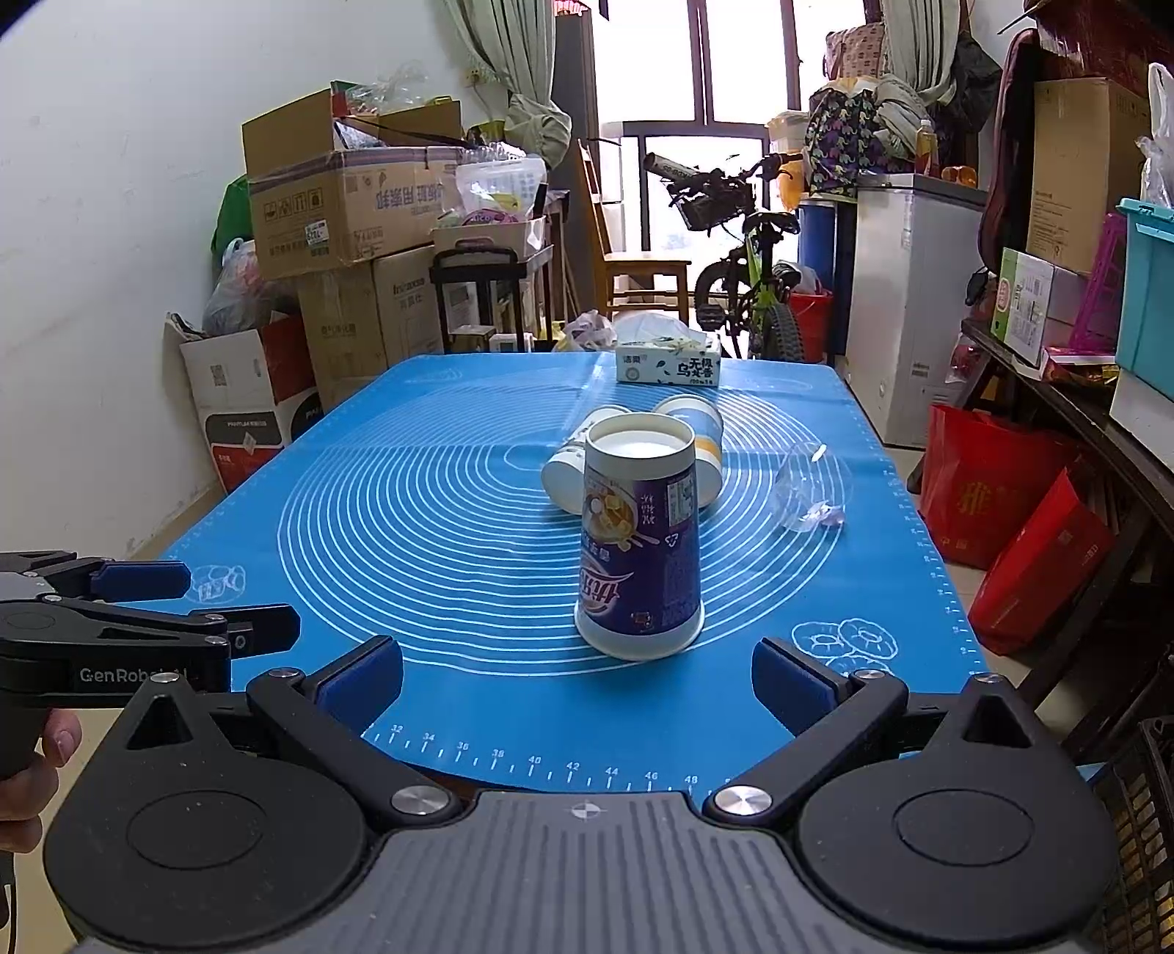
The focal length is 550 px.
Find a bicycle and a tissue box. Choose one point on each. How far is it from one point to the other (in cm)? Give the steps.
Bicycle: at (703, 190), depth ≈ 140.6 cm
Tissue box: at (670, 359), depth ≈ 64.8 cm
Gap across the image ≈ 81.3 cm
Depth gap = 140.6 - 64.8 = 75.8 cm
Straight-line distance = sqrt(gap across the image^2 + depth gap^2) = sqrt(81.3^2 + 75.8^2) = 111.2 cm
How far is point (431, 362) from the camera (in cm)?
81.1
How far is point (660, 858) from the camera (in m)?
0.047
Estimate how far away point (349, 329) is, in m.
1.008
